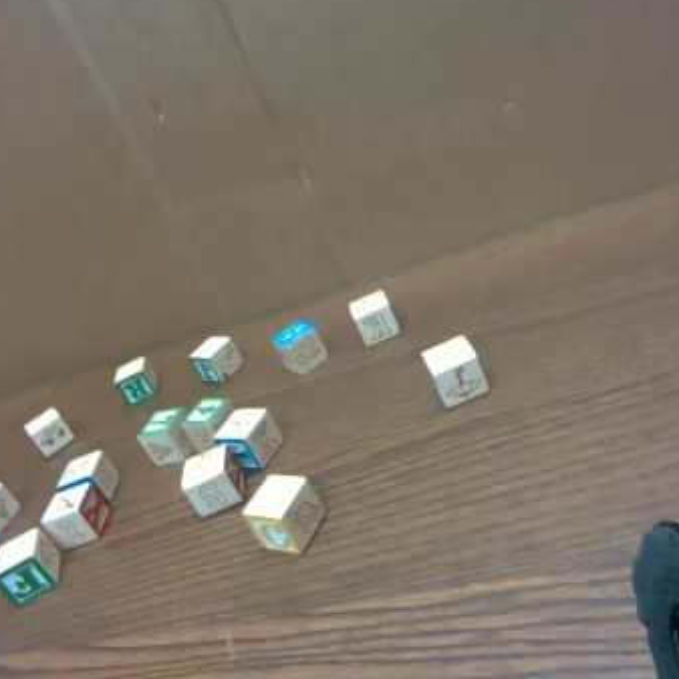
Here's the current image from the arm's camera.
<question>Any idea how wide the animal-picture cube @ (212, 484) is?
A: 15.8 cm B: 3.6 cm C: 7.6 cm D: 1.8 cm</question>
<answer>B</answer>
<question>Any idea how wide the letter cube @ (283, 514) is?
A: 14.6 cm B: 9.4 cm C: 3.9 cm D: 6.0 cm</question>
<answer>C</answer>
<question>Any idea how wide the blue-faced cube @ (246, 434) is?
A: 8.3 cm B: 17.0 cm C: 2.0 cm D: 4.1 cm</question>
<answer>D</answer>
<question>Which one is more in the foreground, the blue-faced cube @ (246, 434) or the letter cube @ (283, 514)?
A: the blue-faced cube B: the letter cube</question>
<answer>B</answer>
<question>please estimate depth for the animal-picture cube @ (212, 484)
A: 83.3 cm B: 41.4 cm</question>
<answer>B</answer>
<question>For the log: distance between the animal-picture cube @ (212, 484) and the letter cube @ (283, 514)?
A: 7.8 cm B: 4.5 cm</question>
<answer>A</answer>
